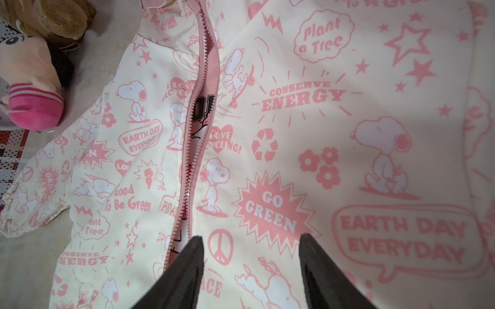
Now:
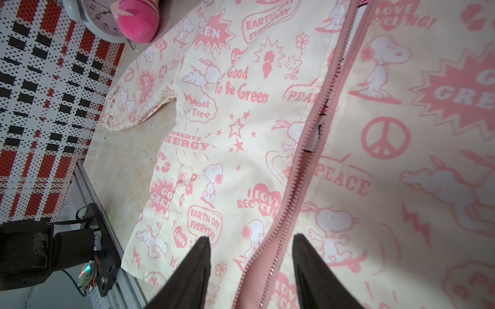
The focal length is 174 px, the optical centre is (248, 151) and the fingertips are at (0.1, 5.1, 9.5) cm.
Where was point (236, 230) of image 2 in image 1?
out of view
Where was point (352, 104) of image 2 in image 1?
[199, 218]
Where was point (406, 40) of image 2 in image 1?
[228, 161]
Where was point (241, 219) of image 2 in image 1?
out of view
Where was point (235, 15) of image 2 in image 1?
[109, 135]
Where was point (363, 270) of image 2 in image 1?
out of view
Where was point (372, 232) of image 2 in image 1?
out of view
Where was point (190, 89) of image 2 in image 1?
[83, 201]
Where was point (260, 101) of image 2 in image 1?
[146, 209]
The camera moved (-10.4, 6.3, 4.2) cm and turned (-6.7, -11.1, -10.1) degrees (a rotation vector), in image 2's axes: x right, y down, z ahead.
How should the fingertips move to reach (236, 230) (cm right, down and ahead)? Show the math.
Match in image 1: out of view, so can't triangulate
Estimated depth ≈ 18.4 cm
Right of the camera ≈ -1.3 cm
Down from the camera ≈ 7.8 cm
From the fingertips = (right, down, depth) − fingertips = (-1.3, 7.8, 18.4) − (0.1, 5.1, 9.5) = (-1.4, 2.7, 8.9) cm
Between the fingers? no
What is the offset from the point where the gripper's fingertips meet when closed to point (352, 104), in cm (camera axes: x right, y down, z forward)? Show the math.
Match in image 1: (199, 218)
Lens distortion: small
Without the rotation = (199, 218) rotated by (6.7, 11.1, 10.1) degrees = (226, 188)
Disparity in x = 226 − 352 = -126 px
Pixels from centre = 226 − 248 = -22 px
Depth = (focal length × move right − pixels from centre × move ahead) / disparity = (174 × (-10.4) − (-22) × 4.2) / (-126) = (-1809.6 − (-92.4)) / (-126) = -1717.2 / (-126) = 13.6 cm
Right of the camera ≈ 8.1 cm
Down from the camera ≈ -3.5 cm
From the fingertips = (right, down, depth) − fingertips = (8.1, -3.5, 13.6) − (0.1, 5.1, 9.5) = (8.0, -8.6, 4.1) cm
Between the fingers? no
